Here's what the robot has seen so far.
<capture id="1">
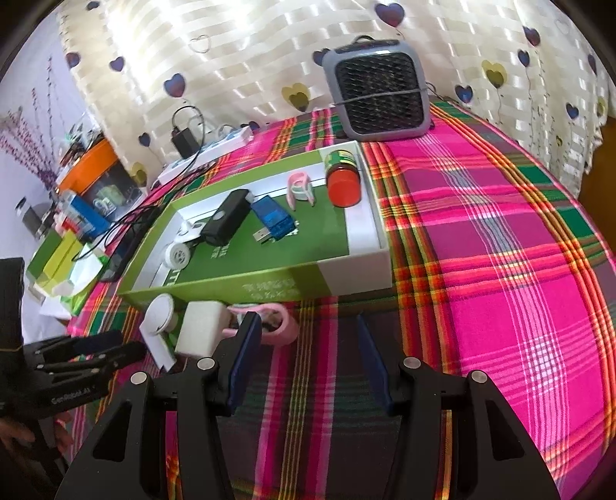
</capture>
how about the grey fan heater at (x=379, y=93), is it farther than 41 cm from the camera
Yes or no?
no
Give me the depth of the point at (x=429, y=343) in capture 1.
10.7 cm
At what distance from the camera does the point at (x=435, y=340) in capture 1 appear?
10.6 cm
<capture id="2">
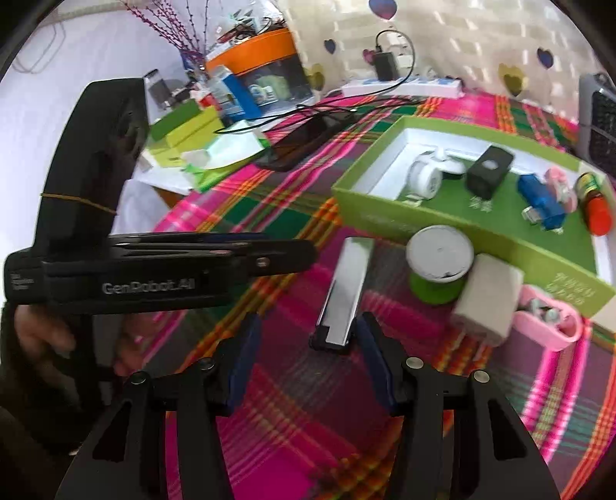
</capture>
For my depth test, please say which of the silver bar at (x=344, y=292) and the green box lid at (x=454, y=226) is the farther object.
the silver bar
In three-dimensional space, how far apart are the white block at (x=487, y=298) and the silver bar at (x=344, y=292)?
8.0 cm
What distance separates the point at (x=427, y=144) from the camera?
20.7 cm
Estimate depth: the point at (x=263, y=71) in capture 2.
43.1 cm
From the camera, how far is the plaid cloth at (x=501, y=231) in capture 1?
12.9 cm
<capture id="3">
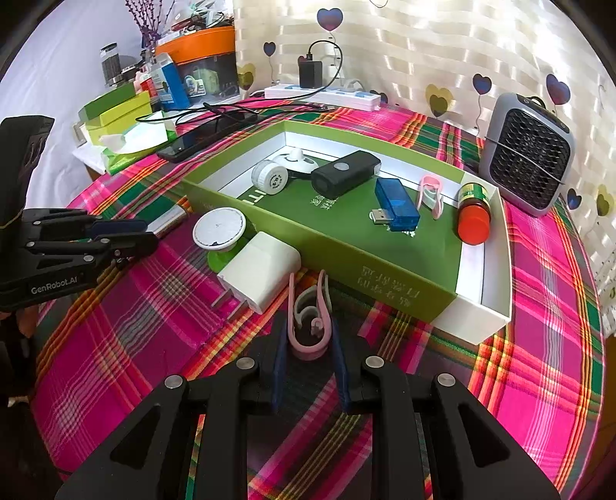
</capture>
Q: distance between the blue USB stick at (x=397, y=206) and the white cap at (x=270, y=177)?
10.1 cm
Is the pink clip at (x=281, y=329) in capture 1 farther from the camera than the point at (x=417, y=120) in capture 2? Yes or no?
no
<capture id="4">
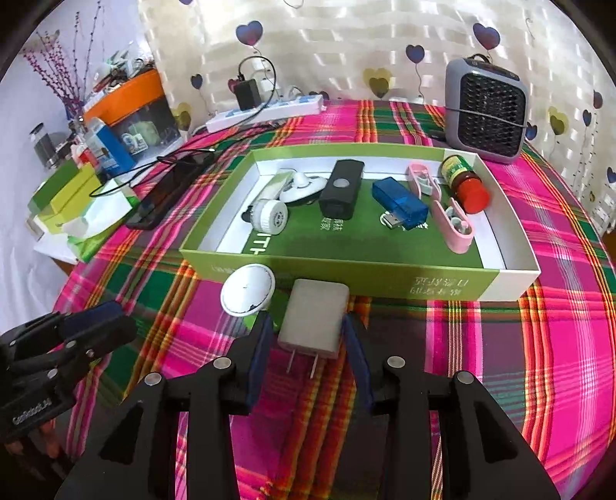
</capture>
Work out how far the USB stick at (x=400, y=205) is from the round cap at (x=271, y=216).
9.8 cm
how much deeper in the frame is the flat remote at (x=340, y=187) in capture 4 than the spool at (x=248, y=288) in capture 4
5.7 cm
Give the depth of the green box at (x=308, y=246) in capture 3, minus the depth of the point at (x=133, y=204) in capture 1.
-38.7 cm
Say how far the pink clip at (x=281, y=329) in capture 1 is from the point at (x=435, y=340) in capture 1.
8.3 cm
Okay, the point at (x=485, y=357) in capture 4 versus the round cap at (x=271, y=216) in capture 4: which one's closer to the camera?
the point at (x=485, y=357) in capture 4
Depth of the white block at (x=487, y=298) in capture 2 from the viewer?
8.9 cm
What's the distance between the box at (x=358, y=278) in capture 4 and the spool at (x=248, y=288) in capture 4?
6.0 cm
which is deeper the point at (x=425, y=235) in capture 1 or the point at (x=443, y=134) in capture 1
the point at (x=443, y=134) in capture 1
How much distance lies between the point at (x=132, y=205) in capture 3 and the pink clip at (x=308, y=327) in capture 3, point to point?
23.5 cm
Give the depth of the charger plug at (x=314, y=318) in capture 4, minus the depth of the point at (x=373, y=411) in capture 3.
4.8 cm
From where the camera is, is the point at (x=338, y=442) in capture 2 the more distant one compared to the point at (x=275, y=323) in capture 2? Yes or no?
no
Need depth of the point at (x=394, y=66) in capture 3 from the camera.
35.0 cm
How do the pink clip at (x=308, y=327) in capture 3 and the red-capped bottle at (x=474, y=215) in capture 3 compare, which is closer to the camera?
the pink clip
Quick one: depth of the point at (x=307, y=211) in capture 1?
21.0 cm
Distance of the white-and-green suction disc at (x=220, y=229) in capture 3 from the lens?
13.2 cm
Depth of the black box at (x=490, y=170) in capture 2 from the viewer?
13.1 cm
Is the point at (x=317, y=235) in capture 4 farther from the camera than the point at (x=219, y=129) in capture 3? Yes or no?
no
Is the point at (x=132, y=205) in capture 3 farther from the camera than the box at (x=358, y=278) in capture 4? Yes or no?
yes
